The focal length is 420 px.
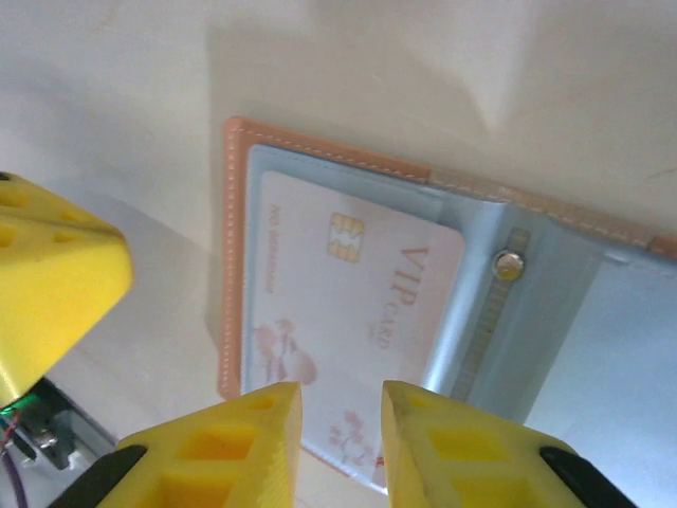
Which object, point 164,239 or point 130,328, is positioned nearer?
point 164,239

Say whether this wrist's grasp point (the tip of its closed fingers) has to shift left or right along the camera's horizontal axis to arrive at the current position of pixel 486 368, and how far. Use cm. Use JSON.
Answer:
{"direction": "right", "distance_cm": 3.4}

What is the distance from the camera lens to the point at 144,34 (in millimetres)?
126

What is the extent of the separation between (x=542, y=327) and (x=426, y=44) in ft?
0.21

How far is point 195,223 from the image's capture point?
142mm

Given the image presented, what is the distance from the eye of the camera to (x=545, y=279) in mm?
83

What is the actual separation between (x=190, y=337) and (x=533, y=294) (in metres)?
0.13

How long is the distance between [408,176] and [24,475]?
465 millimetres

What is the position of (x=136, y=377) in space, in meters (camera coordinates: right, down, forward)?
(-0.098, 0.061, 0.203)

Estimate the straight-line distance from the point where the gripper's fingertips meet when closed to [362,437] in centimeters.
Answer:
3.8

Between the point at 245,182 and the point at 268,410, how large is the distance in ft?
0.23

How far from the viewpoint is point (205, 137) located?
0.13 metres

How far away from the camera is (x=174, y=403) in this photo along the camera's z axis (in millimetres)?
193

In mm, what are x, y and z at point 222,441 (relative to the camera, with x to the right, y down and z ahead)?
(-20, 33, 72)

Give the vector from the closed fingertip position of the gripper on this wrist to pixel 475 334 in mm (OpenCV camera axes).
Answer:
(31, -15, 2)

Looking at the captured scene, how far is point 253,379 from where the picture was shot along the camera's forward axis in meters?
0.14

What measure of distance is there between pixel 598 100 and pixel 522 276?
36mm

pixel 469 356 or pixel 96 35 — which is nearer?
pixel 469 356

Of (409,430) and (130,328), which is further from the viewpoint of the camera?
(130,328)

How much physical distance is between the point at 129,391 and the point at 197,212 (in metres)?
0.13

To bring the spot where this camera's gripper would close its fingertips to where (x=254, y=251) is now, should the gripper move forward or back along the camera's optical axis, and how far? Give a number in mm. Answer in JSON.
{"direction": "forward", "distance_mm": 26}

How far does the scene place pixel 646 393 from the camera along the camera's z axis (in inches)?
2.99

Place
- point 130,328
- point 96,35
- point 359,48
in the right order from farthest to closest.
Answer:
point 130,328, point 96,35, point 359,48

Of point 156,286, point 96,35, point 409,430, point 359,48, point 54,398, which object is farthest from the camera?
point 54,398

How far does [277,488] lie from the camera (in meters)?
0.07

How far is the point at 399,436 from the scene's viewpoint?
0.07 meters

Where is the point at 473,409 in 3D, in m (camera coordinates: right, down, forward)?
(0.025, 0.029, 0.077)
